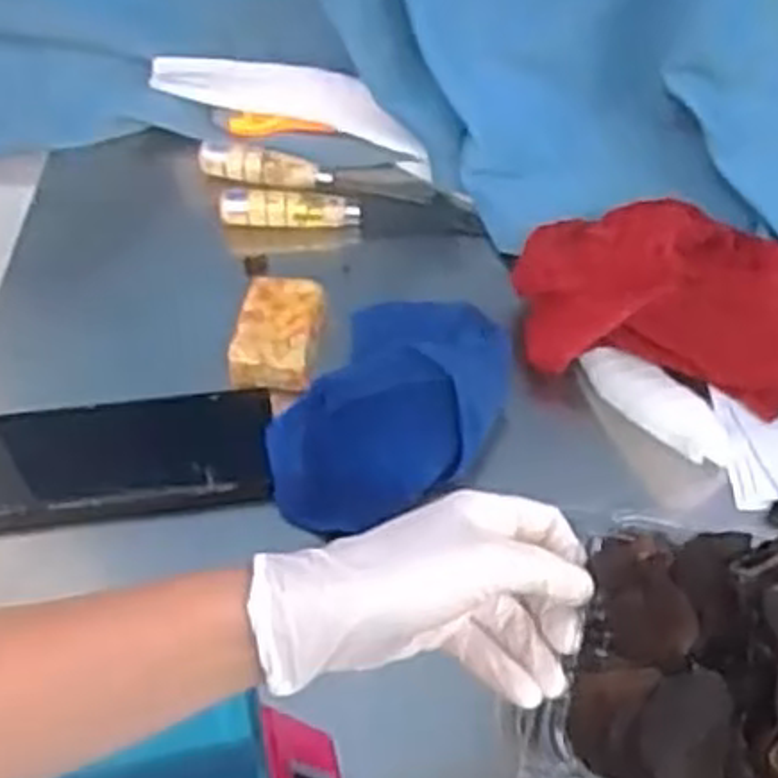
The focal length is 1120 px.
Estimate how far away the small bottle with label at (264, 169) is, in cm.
81.3
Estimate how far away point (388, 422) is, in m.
0.670
